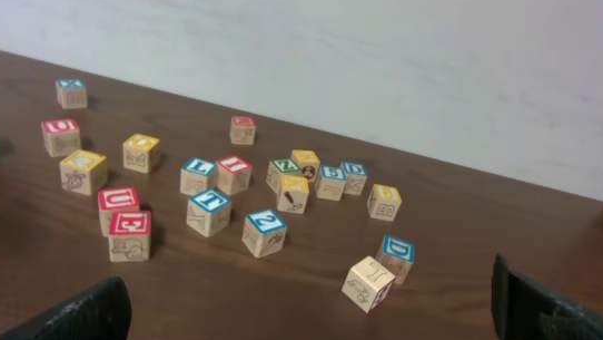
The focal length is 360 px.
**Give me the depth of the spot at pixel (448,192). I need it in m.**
0.53 meters

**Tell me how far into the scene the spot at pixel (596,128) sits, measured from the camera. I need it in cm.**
59 centimeters

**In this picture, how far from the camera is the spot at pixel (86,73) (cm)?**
61 centimeters

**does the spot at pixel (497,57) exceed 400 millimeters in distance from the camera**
yes

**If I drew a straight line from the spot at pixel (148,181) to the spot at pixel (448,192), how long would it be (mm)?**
411 millimeters

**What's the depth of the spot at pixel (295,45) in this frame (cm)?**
56 centimeters

